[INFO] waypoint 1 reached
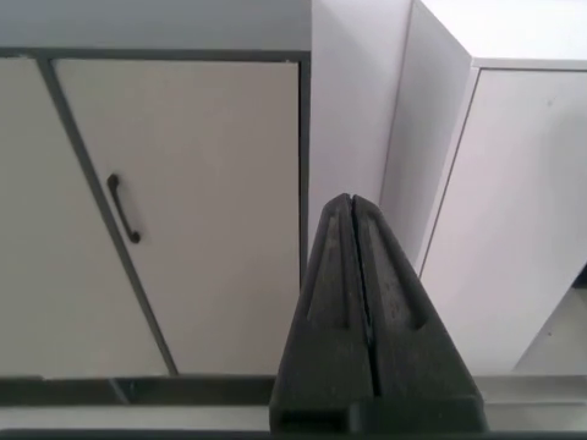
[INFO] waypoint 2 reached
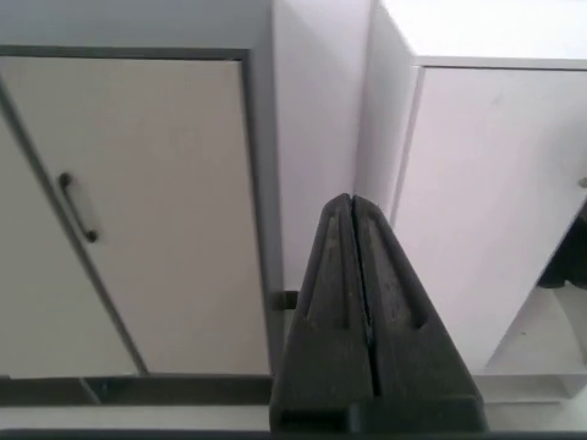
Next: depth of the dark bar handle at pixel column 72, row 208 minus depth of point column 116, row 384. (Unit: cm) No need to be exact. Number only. -49
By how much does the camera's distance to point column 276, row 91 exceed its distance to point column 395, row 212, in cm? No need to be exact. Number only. 23
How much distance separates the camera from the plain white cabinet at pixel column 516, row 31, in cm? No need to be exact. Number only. 52
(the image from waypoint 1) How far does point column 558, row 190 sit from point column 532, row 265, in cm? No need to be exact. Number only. 17
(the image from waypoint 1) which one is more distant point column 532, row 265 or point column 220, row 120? point column 532, row 265
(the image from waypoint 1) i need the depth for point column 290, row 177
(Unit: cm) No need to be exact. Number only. 55
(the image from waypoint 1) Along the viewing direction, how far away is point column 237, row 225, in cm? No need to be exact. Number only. 62
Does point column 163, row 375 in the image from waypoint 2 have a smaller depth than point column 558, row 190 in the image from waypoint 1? no
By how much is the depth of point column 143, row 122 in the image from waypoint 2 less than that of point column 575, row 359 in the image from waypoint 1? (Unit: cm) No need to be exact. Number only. 44
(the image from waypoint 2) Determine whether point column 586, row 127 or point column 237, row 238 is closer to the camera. point column 586, row 127
